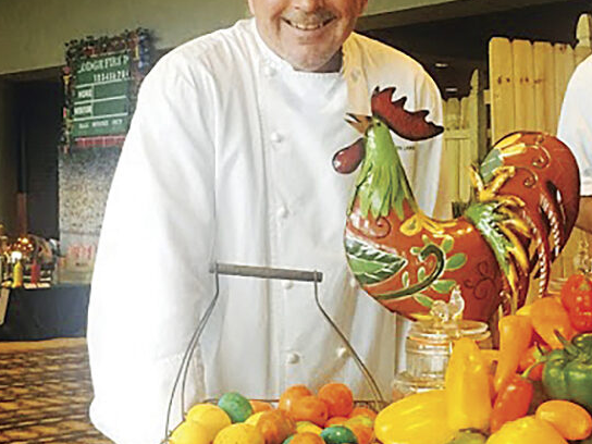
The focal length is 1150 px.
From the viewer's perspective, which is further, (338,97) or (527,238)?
(338,97)

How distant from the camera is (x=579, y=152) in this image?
9.34ft

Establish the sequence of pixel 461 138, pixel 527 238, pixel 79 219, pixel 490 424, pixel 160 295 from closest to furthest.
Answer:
pixel 490 424 < pixel 527 238 < pixel 160 295 < pixel 461 138 < pixel 79 219

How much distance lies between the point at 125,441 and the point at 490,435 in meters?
0.84

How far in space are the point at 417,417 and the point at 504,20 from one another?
7459mm

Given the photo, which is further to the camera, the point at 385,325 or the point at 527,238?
the point at 385,325

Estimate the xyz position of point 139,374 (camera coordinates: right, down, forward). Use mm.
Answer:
(-229, 225, 1716)

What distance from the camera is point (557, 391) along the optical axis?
3.20 ft

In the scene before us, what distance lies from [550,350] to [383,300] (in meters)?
0.34

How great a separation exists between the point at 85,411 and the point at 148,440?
14.5 feet

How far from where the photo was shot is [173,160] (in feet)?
6.18

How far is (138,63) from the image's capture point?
8.87m

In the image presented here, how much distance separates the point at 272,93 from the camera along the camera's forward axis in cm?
196

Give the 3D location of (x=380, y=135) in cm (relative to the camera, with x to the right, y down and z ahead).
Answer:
(10, -10, 139)

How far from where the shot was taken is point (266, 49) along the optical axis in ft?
6.44

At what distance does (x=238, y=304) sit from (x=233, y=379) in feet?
0.43

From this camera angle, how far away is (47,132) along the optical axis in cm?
1365

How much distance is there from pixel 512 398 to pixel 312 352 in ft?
3.41

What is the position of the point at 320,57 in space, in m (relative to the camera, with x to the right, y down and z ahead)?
(0.04, -0.27, 1.92)

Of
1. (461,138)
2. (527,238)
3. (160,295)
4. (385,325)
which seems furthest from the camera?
(461,138)

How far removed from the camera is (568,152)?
1409 millimetres

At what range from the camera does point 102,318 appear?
1.80m

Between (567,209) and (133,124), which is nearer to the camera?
(567,209)
